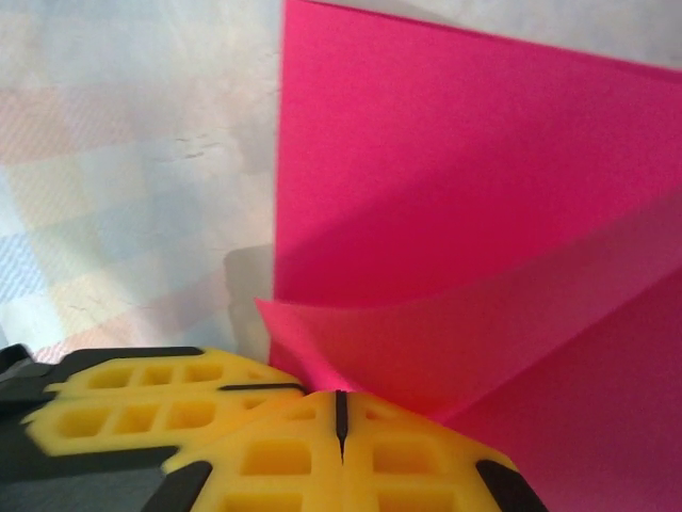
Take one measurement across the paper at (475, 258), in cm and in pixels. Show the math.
Actual span: about 7.4 cm
Edges: (277, 241), (665, 276)
Apparent span = sqrt((665 - 277)^2 + (276 - 241)^2) = 390 px
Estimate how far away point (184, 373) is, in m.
0.12
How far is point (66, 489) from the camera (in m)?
0.08
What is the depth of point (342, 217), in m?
0.09
